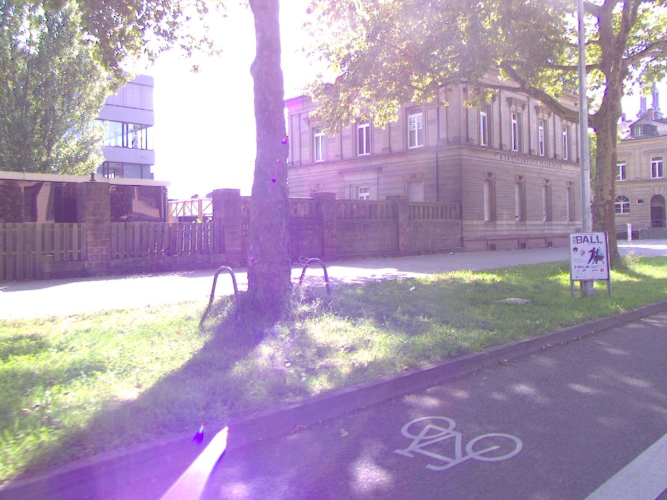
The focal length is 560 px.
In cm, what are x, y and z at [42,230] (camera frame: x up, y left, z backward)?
(45, 759, -1390)

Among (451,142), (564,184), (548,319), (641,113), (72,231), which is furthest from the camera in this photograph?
(641,113)

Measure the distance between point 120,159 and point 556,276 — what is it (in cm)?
4453

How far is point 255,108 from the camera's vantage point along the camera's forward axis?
8565mm

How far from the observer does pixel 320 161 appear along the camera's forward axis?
117 ft

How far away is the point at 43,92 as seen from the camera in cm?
2267

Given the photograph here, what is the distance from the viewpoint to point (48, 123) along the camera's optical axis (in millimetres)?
22087

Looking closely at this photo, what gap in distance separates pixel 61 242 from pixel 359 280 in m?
7.89

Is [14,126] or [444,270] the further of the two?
[14,126]

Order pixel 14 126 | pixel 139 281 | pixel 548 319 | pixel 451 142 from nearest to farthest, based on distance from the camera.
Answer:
1. pixel 548 319
2. pixel 139 281
3. pixel 14 126
4. pixel 451 142

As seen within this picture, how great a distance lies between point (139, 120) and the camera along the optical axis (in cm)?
5202

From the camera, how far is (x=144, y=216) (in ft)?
57.0

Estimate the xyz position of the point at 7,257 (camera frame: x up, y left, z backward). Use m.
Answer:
(-0.22, 8.18, -13.27)

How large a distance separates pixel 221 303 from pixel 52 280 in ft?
24.5

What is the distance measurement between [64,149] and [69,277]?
516 inches

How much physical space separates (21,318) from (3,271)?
6.42m

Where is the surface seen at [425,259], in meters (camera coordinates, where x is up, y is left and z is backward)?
(-0.33, -3.42, -22.26)

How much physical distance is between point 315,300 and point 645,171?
2544 inches

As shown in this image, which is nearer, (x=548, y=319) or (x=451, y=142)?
(x=548, y=319)

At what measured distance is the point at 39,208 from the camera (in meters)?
15.0

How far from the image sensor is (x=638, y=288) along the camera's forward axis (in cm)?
1248

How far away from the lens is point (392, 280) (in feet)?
47.0

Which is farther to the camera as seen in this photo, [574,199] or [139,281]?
[574,199]
